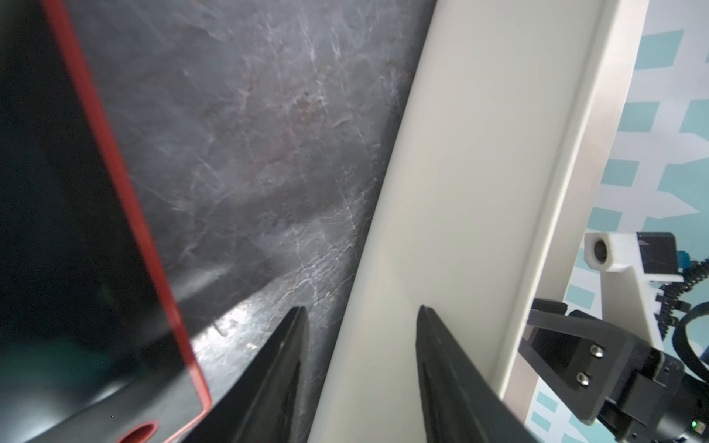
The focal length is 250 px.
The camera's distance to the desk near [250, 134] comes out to 89 mm.
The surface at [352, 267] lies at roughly 138 mm from the camera.
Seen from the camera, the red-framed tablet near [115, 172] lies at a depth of 66 mm.
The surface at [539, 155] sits 75 mm from the camera.
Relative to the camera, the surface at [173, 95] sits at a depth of 72 mm.
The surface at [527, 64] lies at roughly 81 mm from the camera.
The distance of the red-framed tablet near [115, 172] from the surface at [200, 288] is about 41 mm.
